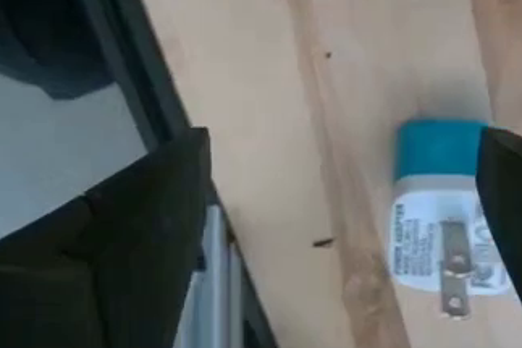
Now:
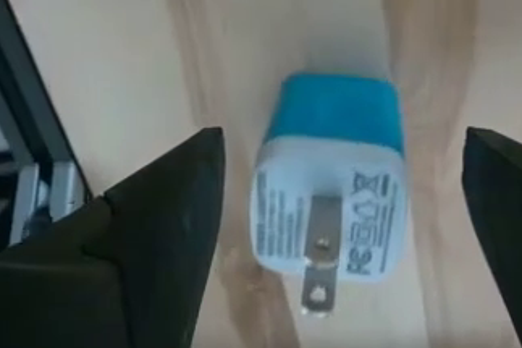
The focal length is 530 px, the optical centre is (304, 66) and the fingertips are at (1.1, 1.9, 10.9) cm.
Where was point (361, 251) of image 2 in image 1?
[483, 267]
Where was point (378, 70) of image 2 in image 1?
[481, 114]
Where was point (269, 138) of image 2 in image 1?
[400, 176]
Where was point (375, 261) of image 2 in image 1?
[496, 275]
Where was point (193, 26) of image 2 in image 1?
[320, 86]
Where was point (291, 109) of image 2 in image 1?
[413, 151]
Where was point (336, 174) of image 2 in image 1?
[460, 203]
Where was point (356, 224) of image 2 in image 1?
[478, 244]
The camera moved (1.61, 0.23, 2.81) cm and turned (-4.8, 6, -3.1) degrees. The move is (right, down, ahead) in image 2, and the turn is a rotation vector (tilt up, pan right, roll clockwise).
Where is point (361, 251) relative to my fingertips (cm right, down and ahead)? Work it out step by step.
In image 1: (483, 267)
Lens distortion: small
Without the rotation = (483, 267) rotated by (4.8, -6, 3.1) degrees = (410, 220)
Disparity in x = 410 − 361 = 49 px
Pixels from centre = 410 − 304 = 106 px
Depth = (focal length × move right − pixels from centre × move ahead) / disparity = (530 × 1.61 − 106 × 2.81) / 49 = (853.3 − 297.86) / 49 = 555.44 / 49 = 11.3 cm
Right of the camera = (x − centre x) × depth / focal length = (361 − 304) × 11.3 / 530 = 1.2 cm
Down from the camera = (y − centre y) × depth / focal length = (251 − 66) × 11.3 / 530 = 3.9 cm
Offset = (right, down, depth) − fingertips = (1.2, 3.9, 11.3) − (1.1, 1.9, 10.9) = (0.1, 2.0, 0.4) cm
Between the fingers? no
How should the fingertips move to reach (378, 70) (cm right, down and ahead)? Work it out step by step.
In image 1: (481, 114)
Lens distortion: small
Without the rotation = (481, 114) rotated by (4.8, -6, 3.1) degrees = (419, 76)
Disparity in x = 419 − 378 = 41 px
Pixels from centre = 419 − 304 = 115 px
Depth = (focal length × move right − pixels from centre × move ahead) / disparity = (530 × 1.61 − 115 × 2.81) / 41 = (853.3 − 323.15) / 41 = 530.15 / 41 = 12.9 cm
Right of the camera = (x − centre x) × depth / focal length = (378 − 304) × 12.9 / 530 = 1.8 cm
Down from the camera = (y − centre y) × depth / focal length = (70 − 66) × 12.9 / 530 = 0.1 cm
Offset = (right, down, depth) − fingertips = (1.8, 0.1, 12.9) − (1.1, 1.9, 10.9) = (0.7, -1.8, 2.0) cm
Between the fingers? no
